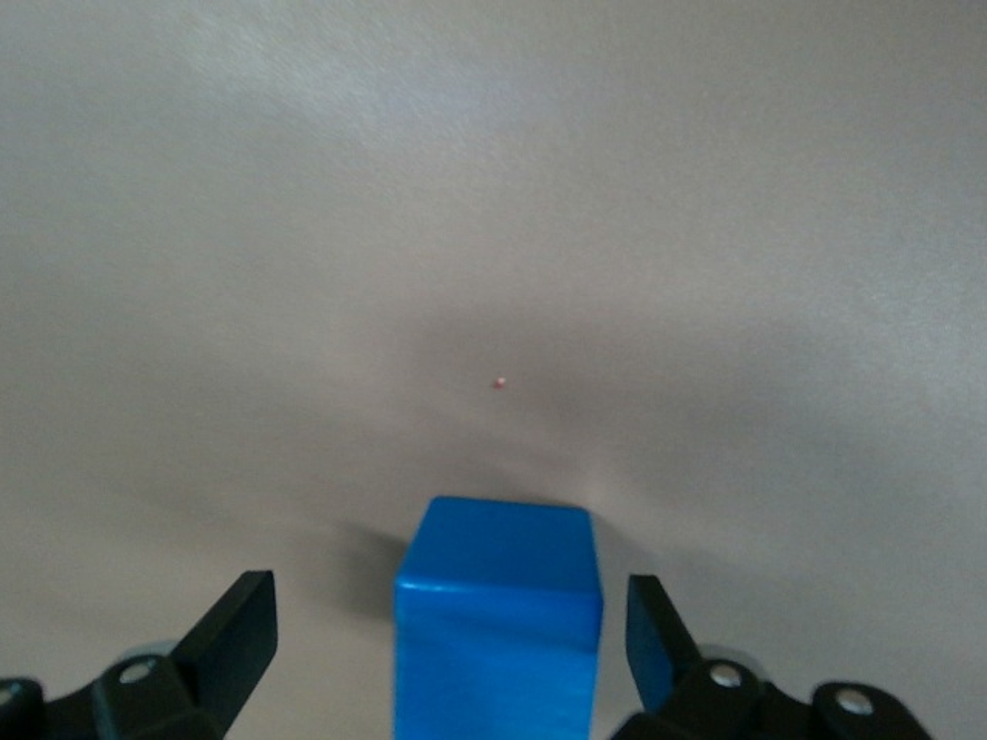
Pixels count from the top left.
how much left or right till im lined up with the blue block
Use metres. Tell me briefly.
Approximately 0.011 m to the right.
